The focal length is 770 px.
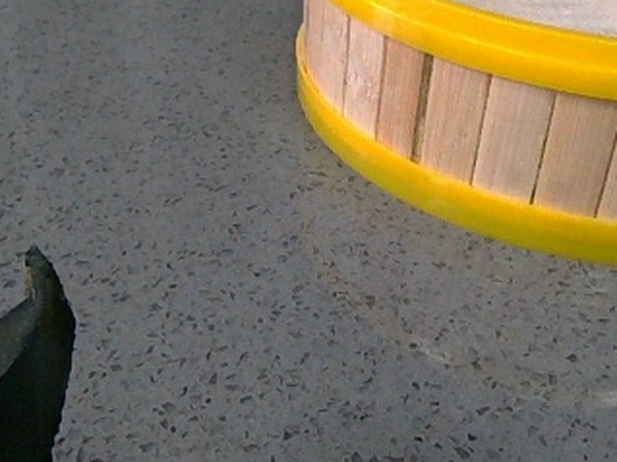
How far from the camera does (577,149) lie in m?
0.205

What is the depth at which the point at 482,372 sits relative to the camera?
0.624 ft

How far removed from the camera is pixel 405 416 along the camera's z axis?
179 mm

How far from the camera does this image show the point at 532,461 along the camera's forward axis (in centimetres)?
17.1

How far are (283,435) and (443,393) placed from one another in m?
0.039

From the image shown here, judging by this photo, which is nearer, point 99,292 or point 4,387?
point 4,387

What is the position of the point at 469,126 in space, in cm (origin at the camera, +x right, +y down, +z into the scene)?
(4.5, -3.0, 21.6)

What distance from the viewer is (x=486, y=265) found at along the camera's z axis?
8.77 inches

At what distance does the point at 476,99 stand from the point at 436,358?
0.234ft

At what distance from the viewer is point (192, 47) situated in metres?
0.334

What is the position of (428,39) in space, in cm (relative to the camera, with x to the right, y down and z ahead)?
(3.3, -5.3, 20.9)

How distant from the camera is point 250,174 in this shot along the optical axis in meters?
0.256

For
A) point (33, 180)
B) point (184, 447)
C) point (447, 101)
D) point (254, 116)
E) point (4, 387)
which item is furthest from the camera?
point (254, 116)

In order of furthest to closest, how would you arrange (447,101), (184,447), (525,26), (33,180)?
(33,180) → (447,101) → (525,26) → (184,447)

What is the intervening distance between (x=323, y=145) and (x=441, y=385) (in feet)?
0.363

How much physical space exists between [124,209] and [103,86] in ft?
0.278

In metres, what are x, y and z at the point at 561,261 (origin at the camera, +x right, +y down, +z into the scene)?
(0.073, 0.009, 0.224)

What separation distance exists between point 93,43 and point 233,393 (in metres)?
0.208

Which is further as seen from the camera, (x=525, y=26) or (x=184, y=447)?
(x=525, y=26)

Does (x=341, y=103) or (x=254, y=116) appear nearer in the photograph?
(x=341, y=103)

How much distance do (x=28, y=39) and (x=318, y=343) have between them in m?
0.217

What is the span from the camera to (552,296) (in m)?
0.213

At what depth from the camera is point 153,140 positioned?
270mm
